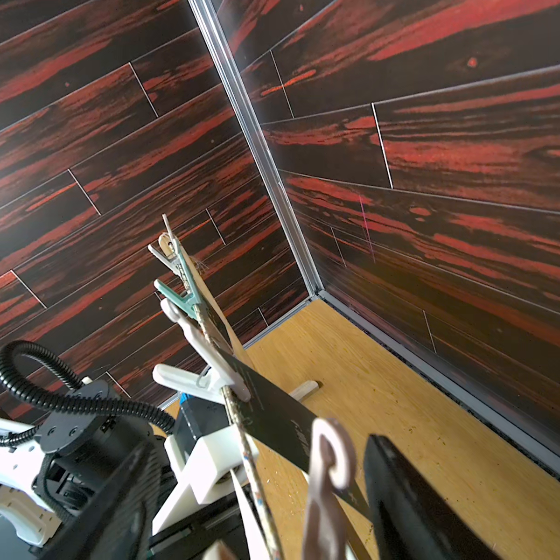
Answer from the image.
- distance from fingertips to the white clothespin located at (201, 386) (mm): 97
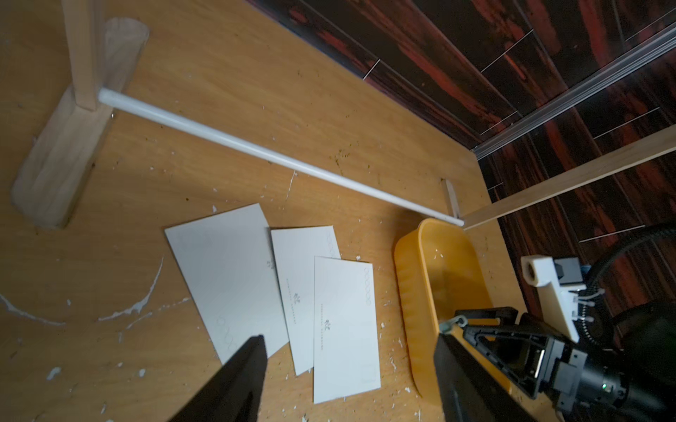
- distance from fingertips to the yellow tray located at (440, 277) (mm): 377
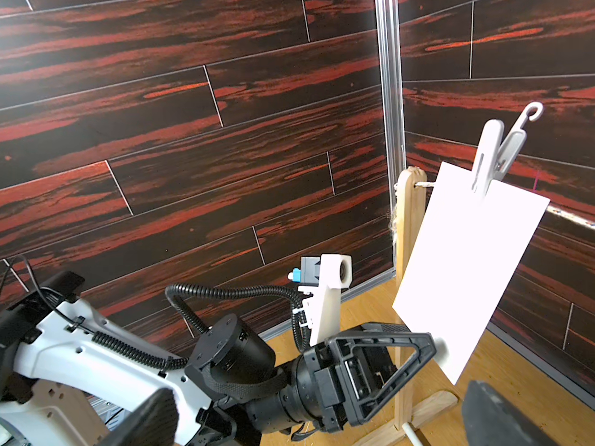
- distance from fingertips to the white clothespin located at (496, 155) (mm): 205
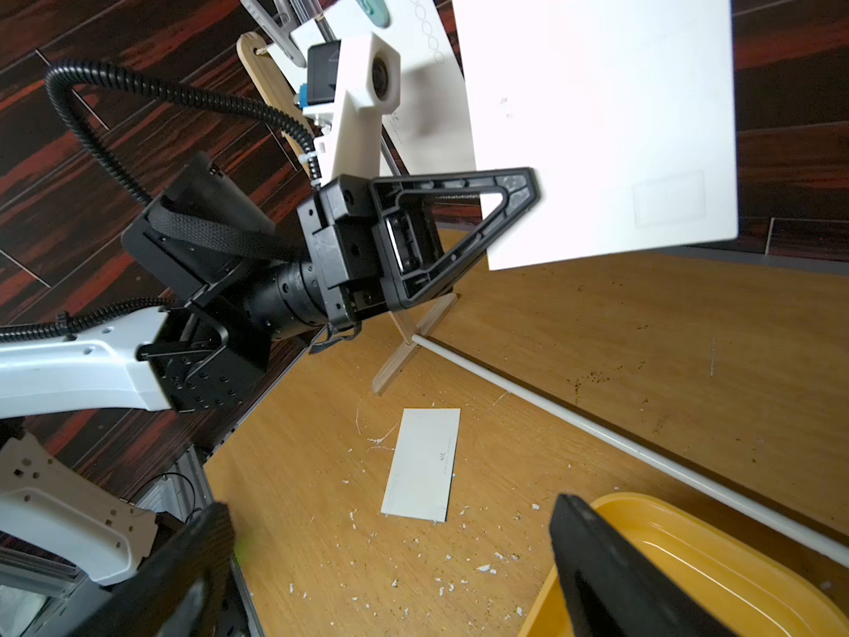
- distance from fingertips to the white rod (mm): 388
